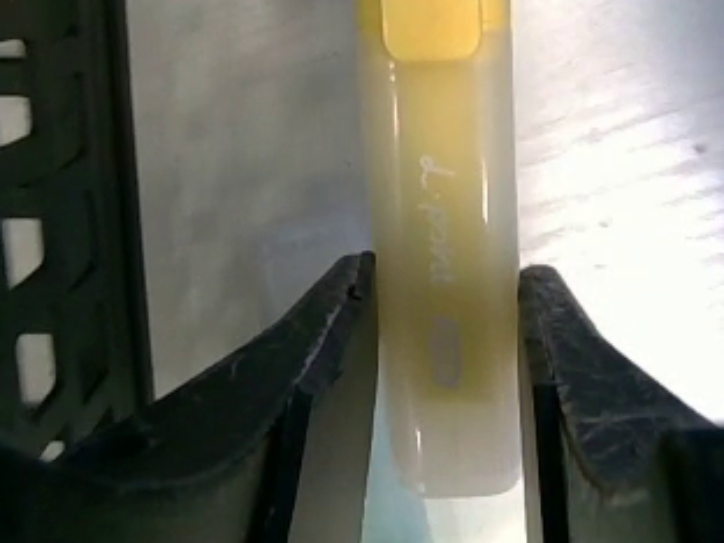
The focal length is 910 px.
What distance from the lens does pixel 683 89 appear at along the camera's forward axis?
17.4 centimetres

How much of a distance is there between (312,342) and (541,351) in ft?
0.087

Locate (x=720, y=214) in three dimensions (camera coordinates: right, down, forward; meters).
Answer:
(0.075, -0.012, 0.182)

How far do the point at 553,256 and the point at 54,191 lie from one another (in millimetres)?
96

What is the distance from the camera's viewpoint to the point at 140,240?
0.188 metres

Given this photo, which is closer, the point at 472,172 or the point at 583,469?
the point at 583,469

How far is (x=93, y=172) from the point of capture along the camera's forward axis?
0.165 metres

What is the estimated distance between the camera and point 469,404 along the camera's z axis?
0.148 meters

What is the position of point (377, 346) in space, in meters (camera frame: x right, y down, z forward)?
(0.003, 0.011, 0.144)

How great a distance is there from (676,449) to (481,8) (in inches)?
3.83

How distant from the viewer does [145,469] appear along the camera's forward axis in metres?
0.071

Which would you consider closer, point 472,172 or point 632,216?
point 472,172

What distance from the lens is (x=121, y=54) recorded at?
173mm

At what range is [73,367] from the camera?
0.158 metres

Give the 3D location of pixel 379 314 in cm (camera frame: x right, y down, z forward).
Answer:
(0.3, 0.6, 14.3)

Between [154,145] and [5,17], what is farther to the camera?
[154,145]

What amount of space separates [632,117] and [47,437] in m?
0.119

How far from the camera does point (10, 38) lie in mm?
130

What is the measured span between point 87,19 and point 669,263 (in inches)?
4.80

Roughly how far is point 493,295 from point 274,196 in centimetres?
6.0

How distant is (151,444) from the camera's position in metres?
0.079

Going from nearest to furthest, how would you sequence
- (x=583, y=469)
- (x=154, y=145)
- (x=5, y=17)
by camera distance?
(x=583, y=469) < (x=5, y=17) < (x=154, y=145)

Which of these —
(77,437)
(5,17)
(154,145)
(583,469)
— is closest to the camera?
(583,469)
